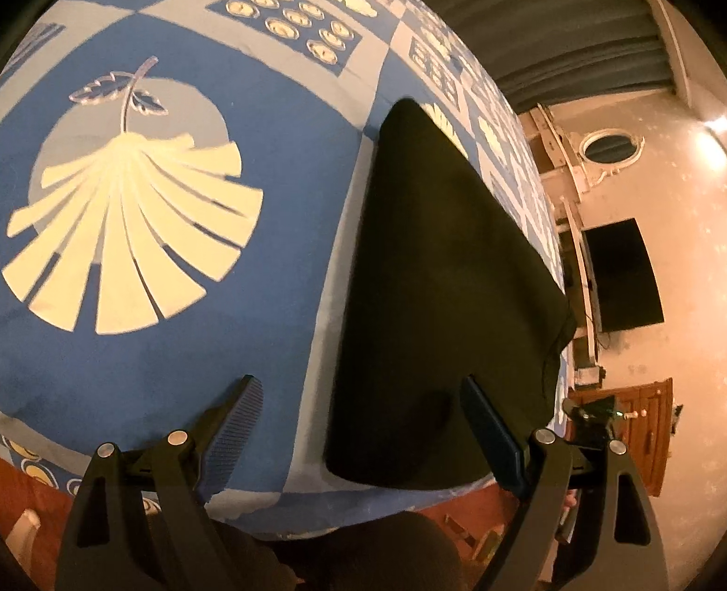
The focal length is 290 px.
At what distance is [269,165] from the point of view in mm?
139

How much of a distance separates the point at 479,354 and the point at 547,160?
8.648 ft

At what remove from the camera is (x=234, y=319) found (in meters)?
0.114

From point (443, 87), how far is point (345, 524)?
0.597m

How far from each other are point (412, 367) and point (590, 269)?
2.108m

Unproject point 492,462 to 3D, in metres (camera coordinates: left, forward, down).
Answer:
(-0.046, 0.081, 0.058)

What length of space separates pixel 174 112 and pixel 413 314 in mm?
172

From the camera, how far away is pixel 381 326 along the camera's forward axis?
148 millimetres

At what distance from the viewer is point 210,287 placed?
0.356ft

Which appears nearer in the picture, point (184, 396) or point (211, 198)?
point (184, 396)

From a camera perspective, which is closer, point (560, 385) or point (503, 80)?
point (560, 385)

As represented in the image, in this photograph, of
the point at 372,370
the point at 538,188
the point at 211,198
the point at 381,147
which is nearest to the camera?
the point at 211,198

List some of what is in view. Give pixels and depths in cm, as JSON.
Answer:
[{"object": "blue patterned bedspread", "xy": [276, 144], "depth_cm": 14.4}, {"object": "black pants", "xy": [435, 293], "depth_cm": 16.2}]

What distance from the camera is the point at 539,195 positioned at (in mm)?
866

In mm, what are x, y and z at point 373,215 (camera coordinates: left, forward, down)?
(-6, 171, -49)

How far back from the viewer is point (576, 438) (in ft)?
0.911

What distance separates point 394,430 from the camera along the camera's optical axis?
13.6 centimetres

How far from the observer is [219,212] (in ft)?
0.380
